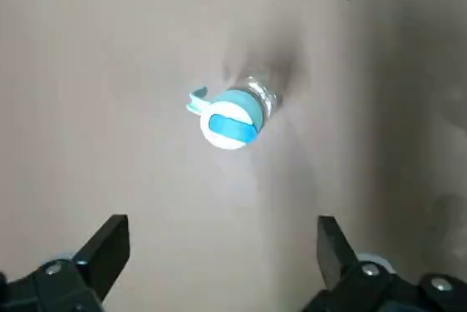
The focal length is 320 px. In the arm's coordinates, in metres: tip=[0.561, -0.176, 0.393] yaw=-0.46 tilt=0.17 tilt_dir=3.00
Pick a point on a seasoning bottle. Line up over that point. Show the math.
Seasoning bottle: pixel (230, 114)
Where the gripper would land: (279, 105)
Offset right in the image ≈ -0.040 m
Offset up in the image ≈ 0.017 m (measured parallel to the ground, though from here the point appears below the landing spot)
Image right, in the arm's axes = (cos(yaw), sin(yaw)) = (cos(-0.46), sin(-0.46)) = (0.896, -0.444)
Image up, in the arm's axes = (-sin(yaw), cos(yaw)) = (0.444, 0.896)
Move = offset right × image right + offset up × image up = -0.040 × (0.896, -0.444) + 0.017 × (0.444, 0.896) = (-0.028, 0.033) m
New position = tip + move = (0.561, -0.176) + (-0.028, 0.033) = (0.533, -0.143) m
Distance to move = √((-0.028)² + 0.033²) = 0.043 m
Lined up before moving (within 0.02 m)? 0.043 ≥ 0.02, so no
